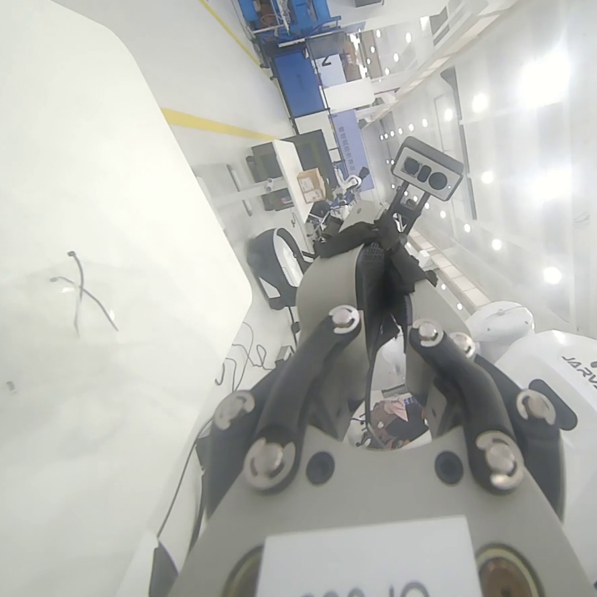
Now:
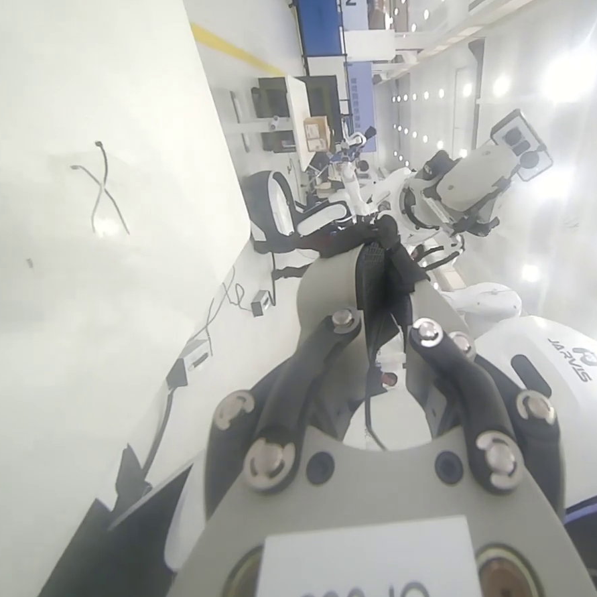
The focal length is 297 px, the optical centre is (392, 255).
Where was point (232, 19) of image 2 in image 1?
[220, 101]
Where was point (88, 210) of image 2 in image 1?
[70, 317]
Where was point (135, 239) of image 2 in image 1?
[124, 333]
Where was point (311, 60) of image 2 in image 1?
[298, 120]
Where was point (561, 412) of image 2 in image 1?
[592, 441]
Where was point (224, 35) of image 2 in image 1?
[214, 117]
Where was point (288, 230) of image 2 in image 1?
[298, 281]
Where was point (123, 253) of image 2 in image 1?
[112, 350]
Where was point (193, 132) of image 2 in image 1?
[179, 214]
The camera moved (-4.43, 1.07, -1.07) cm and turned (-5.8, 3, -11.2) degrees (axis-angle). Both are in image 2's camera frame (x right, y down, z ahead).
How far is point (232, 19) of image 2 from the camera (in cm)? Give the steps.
Same point in image 1: (220, 101)
Lens distortion: small
With the camera's turn undone = (220, 101) rotated by (5.8, -3, 11.2) degrees = (226, 19)
Shift in x = 226 − 232 = -6 px, too small to triangulate
Depth ≈ 259.5 cm
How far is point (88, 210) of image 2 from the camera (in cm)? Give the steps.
Same point in image 1: (70, 317)
Lens distortion: small
With the camera's turn undone = (70, 317) rotated by (5.8, -3, 11.2) degrees = (33, 221)
Shift in x = 33 − 88 = -55 px
Pixels from centre = 33 − 392 = -359 px
Depth = (focal length × move right − pixels from centre × move ahead) ÷ shift = (297 × (-4.43) − (-359) × (-1.07)) ÷ (-55) = (-1315.71 − 384.13) ÷ (-55) = -1699.84 ÷ (-55) = 30.9 cm
